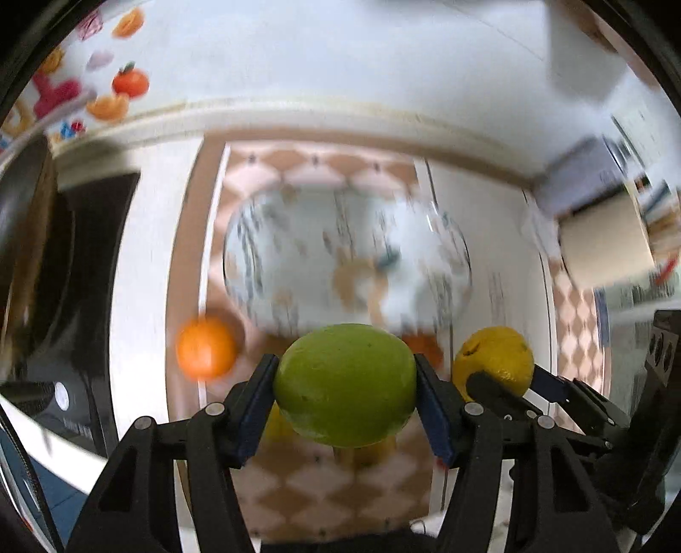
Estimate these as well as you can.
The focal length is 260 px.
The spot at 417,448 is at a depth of 25.4cm.
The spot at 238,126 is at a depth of 29.9cm.
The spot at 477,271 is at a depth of 32.1cm.
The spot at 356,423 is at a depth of 8.3cm.
